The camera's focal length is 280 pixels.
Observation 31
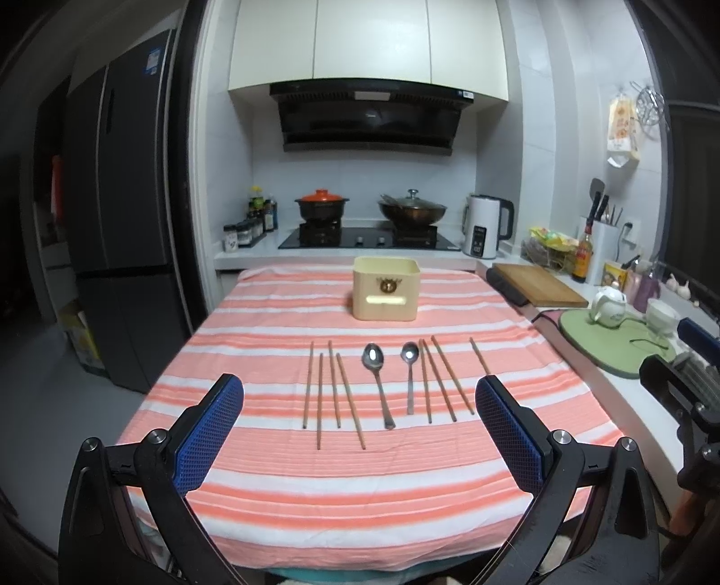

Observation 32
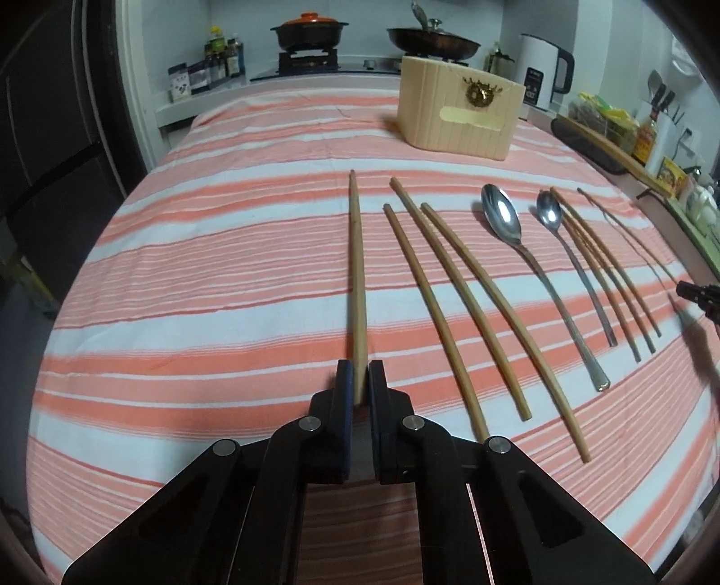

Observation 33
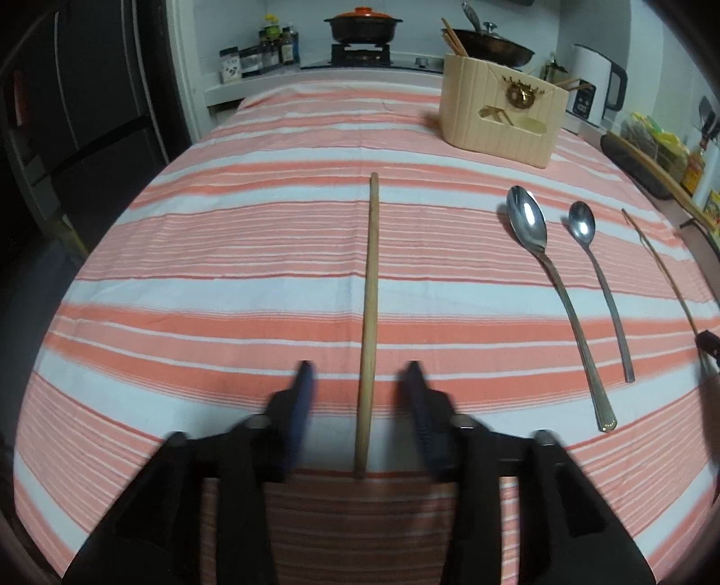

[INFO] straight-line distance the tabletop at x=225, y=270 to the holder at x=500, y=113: 14 inches.
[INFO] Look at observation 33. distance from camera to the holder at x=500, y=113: 10 inches.
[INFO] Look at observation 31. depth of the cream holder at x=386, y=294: 26 inches.
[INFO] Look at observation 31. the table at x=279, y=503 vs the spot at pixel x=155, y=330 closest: The table at x=279, y=503.
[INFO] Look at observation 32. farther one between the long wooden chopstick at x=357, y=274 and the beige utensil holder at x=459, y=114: The beige utensil holder.
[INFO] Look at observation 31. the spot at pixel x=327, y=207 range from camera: 46 inches.
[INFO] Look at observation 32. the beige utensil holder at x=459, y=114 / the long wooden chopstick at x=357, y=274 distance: 11 inches.
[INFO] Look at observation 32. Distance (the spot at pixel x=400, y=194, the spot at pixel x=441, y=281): 4 inches.
